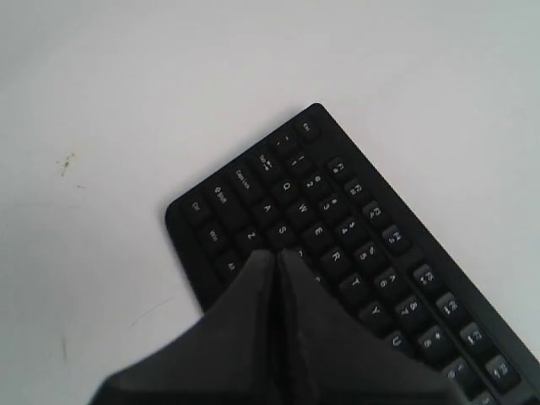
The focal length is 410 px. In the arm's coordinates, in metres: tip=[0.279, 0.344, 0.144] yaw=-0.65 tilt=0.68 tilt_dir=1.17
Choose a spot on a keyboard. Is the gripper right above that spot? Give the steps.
Keyboard: at (302, 191)
Where the gripper would land: (312, 309)
Error right in the picture ≈ -0.005 m
Error up in the picture ≈ 0.076 m
Picture right, in the arm's axes = (cos(yaw), sin(yaw)) = (cos(-0.65), sin(-0.65)) = (0.796, -0.605)
Picture up, in the arm's axes = (-sin(yaw), cos(yaw)) = (0.605, 0.796)
Move = error right × picture right + error up × picture up = -0.005 × (0.796, -0.605) + 0.076 × (0.605, 0.796) = (0.042, 0.064) m
New position = tip + move = (0.279, 0.344) + (0.042, 0.064) = (0.321, 0.408) m
Length of the move = √(0.042² + 0.064²) = 0.077 m
Lined up (within 0.02 m)? 0.077 ≥ 0.02, so no
